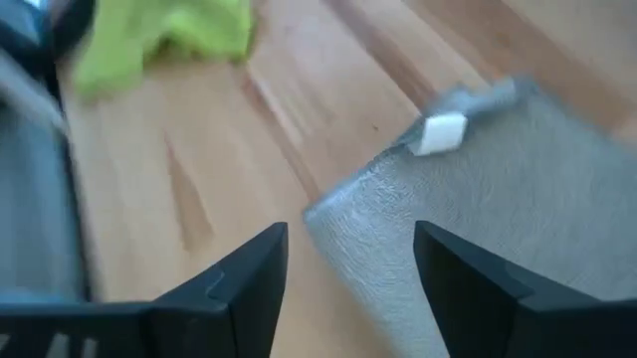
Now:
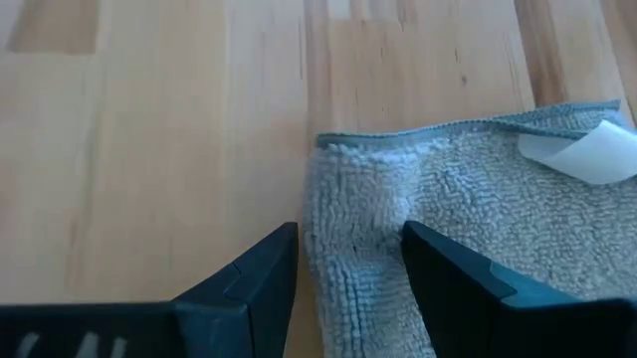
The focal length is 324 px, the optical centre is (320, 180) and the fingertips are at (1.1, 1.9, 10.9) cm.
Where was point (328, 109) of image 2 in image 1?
[315, 189]
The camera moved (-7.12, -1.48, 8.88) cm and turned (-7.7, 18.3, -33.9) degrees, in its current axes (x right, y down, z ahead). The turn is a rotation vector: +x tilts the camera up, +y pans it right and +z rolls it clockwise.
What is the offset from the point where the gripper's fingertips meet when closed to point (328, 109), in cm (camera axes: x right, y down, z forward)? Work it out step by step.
In image 1: (315, 189)
Lens distortion: small
Corrected for the turn = (315, 189) rotated by (7.7, -18.3, 33.9) degrees = (222, 111)
Parallax in x = 222 - 328 = -106 px
Pixels from centre = 222 - 320 = -98 px
Depth = (focal length * move right - pixels from centre * move ahead) / parallax = (324 * (-7.12) - (-98) * 8.88) / (-106) = (-2306.88 - (-870.24)) / (-106) = -1436.64 / (-106) = 13.6 cm
Right of the camera = (x - centre x) * depth / focal length = (328 - 320) * 13.6 / 324 = 0.3 cm
Down from the camera = (y - centre y) * depth / focal length = (109 - 180) * 13.6 / 324 = -3.0 cm
Offset = (right, down, depth) - fingertips = (0.3, -3.0, 13.6) - (1.1, 1.9, 10.9) = (-0.8, -4.9, 2.7) cm
Between the fingers? no
